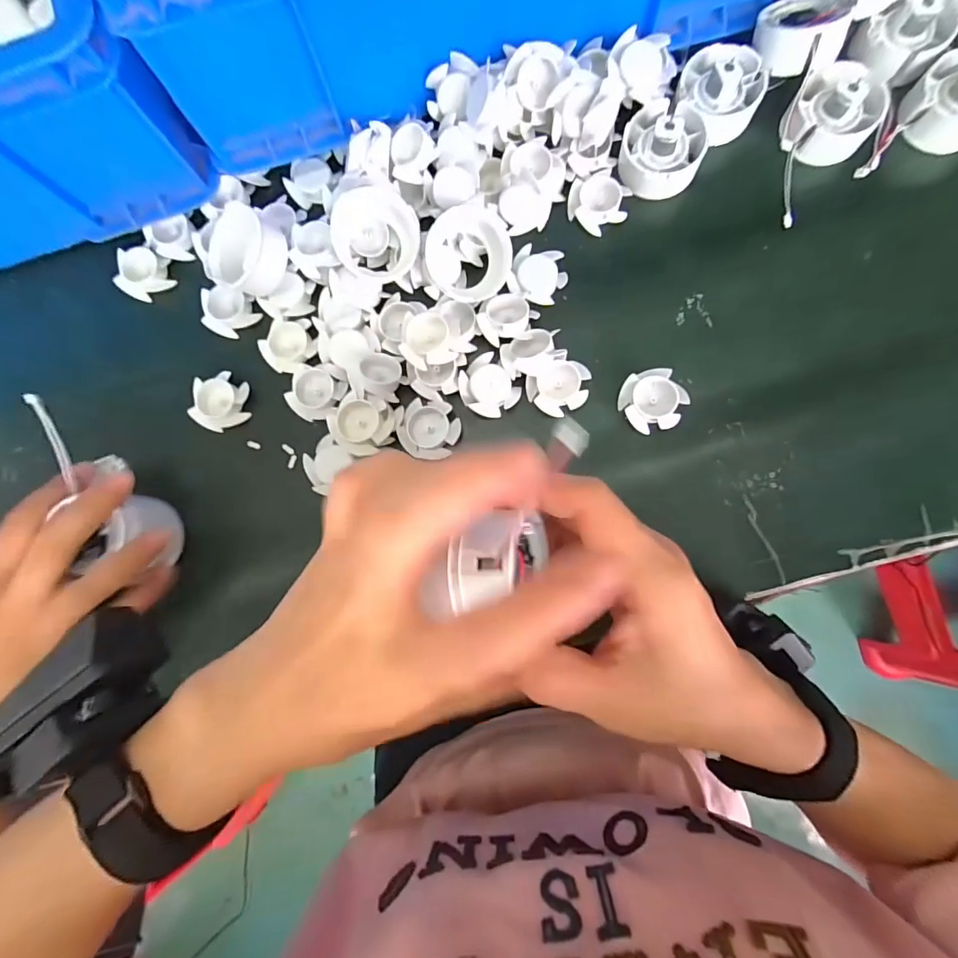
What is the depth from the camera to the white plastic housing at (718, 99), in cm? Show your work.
Opposite edges: (677, 102), (752, 48)
Physical size parallel to the image plane ≈ 6.4 cm
Size in pixels = √((752 - 677)² + (102 - 48)²) = 92 px
Focal length ≈ 460 px
Distance = focal length × physical size / size in pixels = 460 × 6.4 / 92 = 32.0 cm
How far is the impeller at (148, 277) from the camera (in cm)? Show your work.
Opposite edges: (113, 281), (177, 282)
Physical size parallel to the image plane ≈ 4.8 cm
Size in pixels = √((177 - 113)² + (282 - 281)²) = 64 px
Distance = focal length × physical size / size in pixels = 460 × 4.8 / 64 = 34.5 cm
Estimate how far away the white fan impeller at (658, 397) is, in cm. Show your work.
Opposite edges: (617, 401), (690, 401)
Physical size parallel to the image plane ≈ 4.8 cm
Size in pixels = 690 - 617 = 73 px
Distance = focal length × physical size / size in pixels = 460 × 4.8 / 73 = 30.2 cm
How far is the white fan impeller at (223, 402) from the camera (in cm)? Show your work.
Opposite edges: (187, 413), (251, 413)
Physical size parallel to the image plane ≈ 4.5 cm
Size in pixels = 251 - 187 = 64 px
Distance = focal length × physical size / size in pixels = 460 × 4.5 / 64 = 32.3 cm
